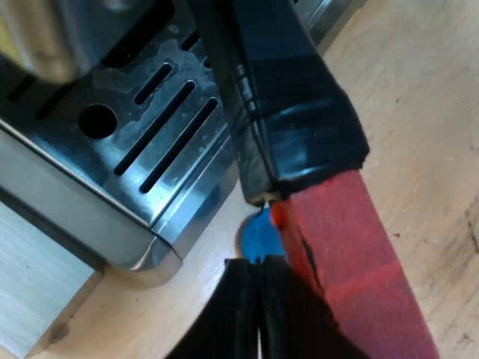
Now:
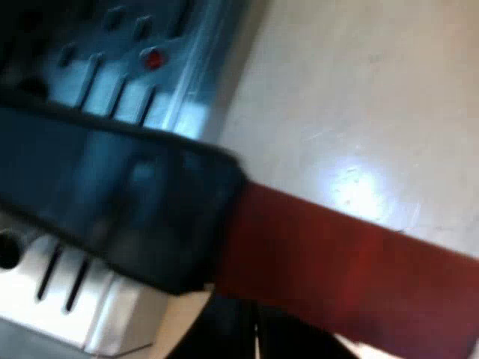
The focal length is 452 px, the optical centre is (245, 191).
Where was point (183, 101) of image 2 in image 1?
hidden
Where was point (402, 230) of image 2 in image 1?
[398, 234]
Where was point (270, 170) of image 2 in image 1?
hidden
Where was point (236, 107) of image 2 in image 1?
hidden
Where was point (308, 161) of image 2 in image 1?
hidden
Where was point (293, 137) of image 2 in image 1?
hidden
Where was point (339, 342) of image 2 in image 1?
on the gripper
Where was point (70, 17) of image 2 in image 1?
out of view
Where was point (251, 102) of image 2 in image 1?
hidden
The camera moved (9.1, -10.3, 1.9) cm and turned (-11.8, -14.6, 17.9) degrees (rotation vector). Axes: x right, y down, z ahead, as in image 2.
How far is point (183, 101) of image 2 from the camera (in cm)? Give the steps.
Match in image 1: hidden, so can't triangulate
Depth by eye: about 22.5 cm
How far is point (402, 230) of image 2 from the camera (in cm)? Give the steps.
Match in image 1: (398, 234)
Lens distortion: small
Without the rotation = (398, 234) rotated by (11.8, 14.6, -17.9) degrees = (535, 65)
Disparity in y = 65 - 230 = -165 px
Pixels from centre = 65 - 191 = -126 px
Depth = (focal length * move down - pixels from centre * move ahead) / disparity = (452 * (-10.3) - (-126) * 1.9) / (-165) = (-4655.6 - (-239.4)) / (-165) = -4416.2 / (-165) = 26.8 cm
